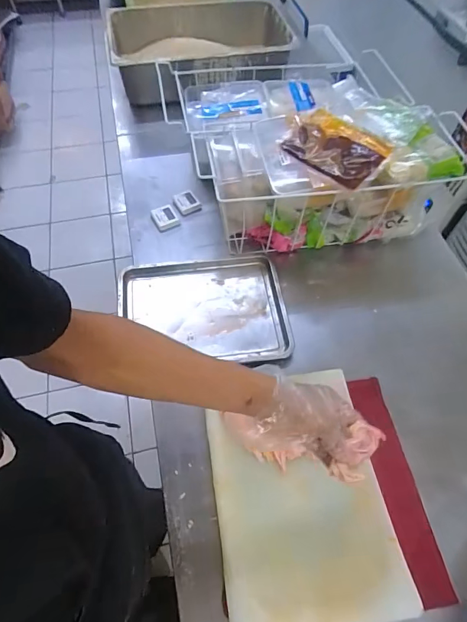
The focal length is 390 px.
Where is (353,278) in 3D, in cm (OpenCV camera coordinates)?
(24.8, -6.9, 80.8)

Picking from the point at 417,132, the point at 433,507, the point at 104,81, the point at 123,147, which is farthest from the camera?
the point at 104,81

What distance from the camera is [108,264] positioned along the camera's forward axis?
5.810 feet

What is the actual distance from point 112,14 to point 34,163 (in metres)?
1.272

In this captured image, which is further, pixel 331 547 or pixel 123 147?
pixel 123 147

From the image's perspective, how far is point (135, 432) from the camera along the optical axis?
1.364 meters

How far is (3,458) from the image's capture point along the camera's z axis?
0.833ft

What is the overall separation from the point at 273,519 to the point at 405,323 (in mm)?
420

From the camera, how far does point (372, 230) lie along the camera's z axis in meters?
0.818

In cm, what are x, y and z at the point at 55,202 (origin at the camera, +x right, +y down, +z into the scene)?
(-94.4, -58.2, 205.5)

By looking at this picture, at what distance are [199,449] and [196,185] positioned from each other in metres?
0.635

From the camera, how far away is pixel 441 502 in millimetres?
630

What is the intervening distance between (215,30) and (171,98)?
0.347 metres

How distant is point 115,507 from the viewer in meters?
0.419

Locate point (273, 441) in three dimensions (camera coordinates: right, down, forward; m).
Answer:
(0.047, 0.151, 0.468)

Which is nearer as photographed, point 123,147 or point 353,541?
point 353,541

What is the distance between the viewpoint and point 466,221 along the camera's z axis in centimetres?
154.0

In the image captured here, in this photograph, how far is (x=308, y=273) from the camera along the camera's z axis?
823mm

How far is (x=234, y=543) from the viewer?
1.911ft

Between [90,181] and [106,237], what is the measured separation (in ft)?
1.410

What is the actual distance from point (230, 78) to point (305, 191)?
1.601ft

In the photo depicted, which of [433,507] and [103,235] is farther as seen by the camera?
[103,235]

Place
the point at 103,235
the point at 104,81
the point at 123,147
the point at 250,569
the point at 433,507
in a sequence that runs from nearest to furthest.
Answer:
the point at 250,569 → the point at 433,507 → the point at 123,147 → the point at 103,235 → the point at 104,81
